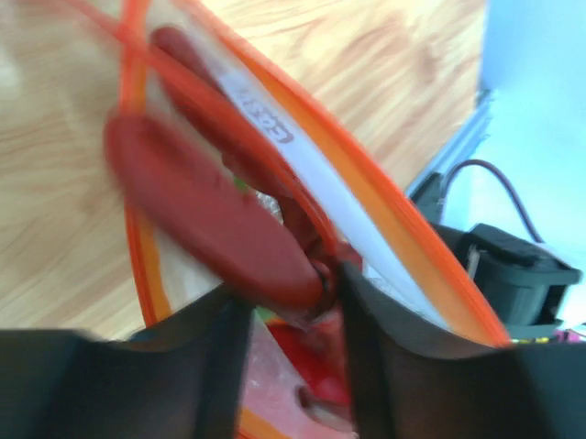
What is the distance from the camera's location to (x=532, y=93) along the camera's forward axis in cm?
50.0

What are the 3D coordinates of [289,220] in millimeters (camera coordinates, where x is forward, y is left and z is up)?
(131, 1, 0)

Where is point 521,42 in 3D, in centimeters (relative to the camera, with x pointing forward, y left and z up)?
(47.1, -30.7, 23.8)

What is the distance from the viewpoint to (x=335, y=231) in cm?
12.8

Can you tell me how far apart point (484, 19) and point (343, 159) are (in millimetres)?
419

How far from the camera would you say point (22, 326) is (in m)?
0.133

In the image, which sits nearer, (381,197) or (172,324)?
(172,324)

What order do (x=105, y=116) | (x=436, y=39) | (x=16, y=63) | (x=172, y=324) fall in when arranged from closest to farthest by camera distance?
(x=172, y=324)
(x=16, y=63)
(x=105, y=116)
(x=436, y=39)

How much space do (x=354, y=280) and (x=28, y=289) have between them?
0.118 meters

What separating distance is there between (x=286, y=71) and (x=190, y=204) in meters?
0.119

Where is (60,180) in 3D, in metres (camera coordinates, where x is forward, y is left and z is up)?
(0.129, 0.084, 0.014)

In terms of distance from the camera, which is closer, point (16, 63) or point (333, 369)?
point (16, 63)

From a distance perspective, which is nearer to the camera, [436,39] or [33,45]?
[33,45]

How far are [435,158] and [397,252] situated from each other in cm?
33.6

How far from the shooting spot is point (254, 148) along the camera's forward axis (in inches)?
4.83

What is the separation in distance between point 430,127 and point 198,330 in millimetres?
373

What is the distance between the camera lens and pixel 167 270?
0.137 metres

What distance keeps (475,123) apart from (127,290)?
1.681ft

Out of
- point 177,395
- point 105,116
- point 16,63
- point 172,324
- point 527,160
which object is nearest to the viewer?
point 177,395

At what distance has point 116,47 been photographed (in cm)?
13.0

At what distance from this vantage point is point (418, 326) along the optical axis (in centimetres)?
8.0

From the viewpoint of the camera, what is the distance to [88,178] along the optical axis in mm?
136

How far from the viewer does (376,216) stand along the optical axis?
0.412 feet
